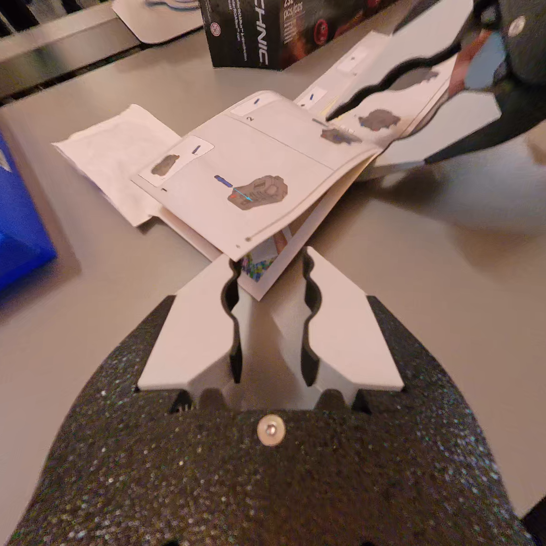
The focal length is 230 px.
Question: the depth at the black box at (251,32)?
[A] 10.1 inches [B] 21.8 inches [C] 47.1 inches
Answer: [A]

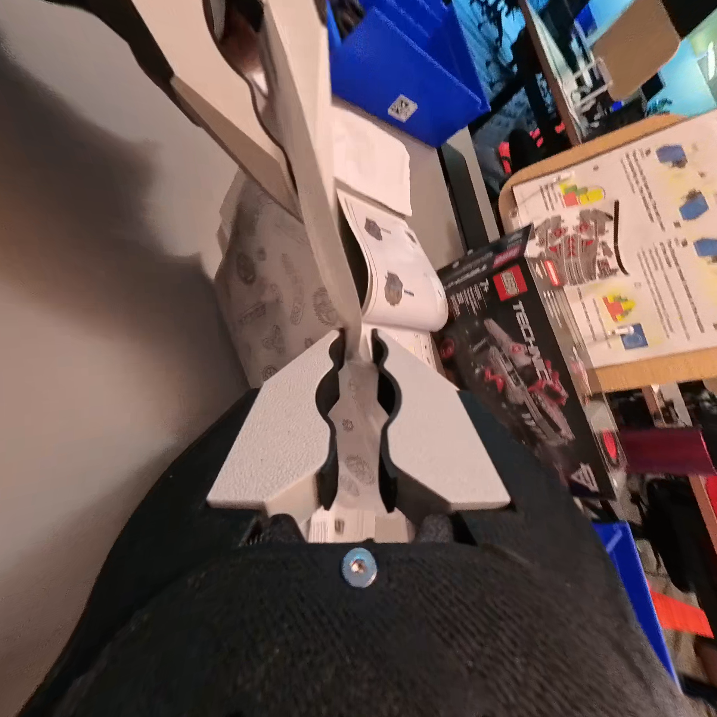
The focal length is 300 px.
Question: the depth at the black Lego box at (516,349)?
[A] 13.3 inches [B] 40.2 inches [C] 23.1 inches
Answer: [A]

